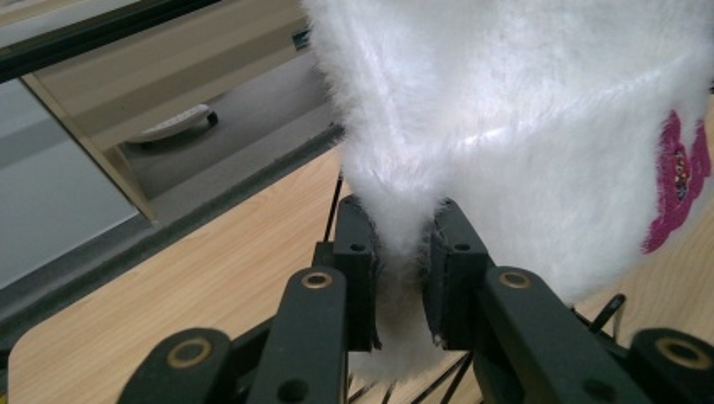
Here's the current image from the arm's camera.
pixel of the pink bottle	Not in the image.
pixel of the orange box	Not in this picture.
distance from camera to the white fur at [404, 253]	3.8in.
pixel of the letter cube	Not visible.
